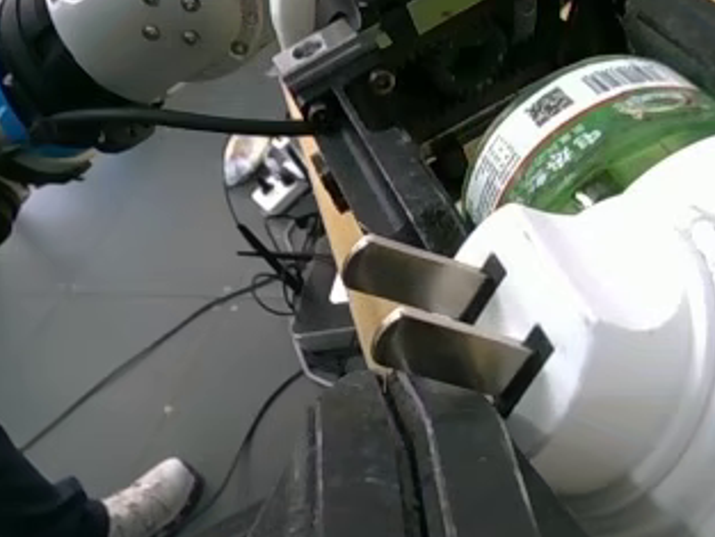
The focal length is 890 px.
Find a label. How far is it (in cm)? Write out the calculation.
Position in the image: (615, 115)
Edge pixels: (465, 198), (687, 80)
Size in the image = √((687 - 465)² + (198 - 80)²) = 251 px
Actual size ≈ 3.7 cm
Distance = focal length × actual size / size in the image = 890 × 3.7 / 251 = 13.1 cm
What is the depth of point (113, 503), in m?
1.126
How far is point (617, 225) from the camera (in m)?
0.102
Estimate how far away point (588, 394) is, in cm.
8.4
